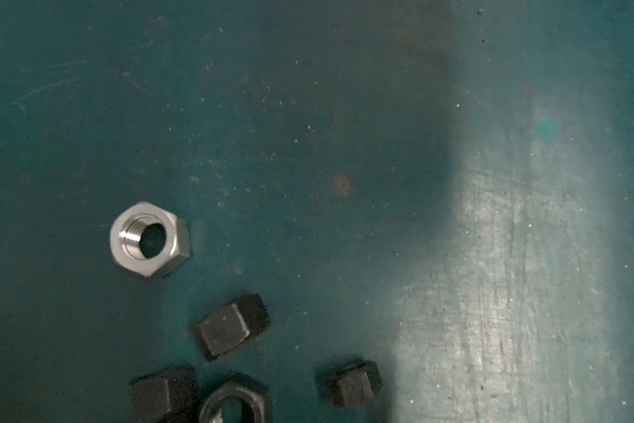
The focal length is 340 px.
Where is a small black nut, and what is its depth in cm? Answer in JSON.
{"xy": [162, 392], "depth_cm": 11.1}
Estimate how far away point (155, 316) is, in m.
0.13
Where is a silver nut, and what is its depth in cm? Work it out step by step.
Pixel: (142, 215)
Edges: (136, 272), (163, 210)
Size in pixels = sqrt((163 - 136)**2 + (272 - 210)**2) = 68 px
Physical size ~ 2.3 cm
Distance from the camera = focal length * physical size / size in pixels = 340 * 2.3 / 68 = 11.5 cm
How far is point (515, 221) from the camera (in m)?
0.15
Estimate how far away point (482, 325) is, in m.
0.14
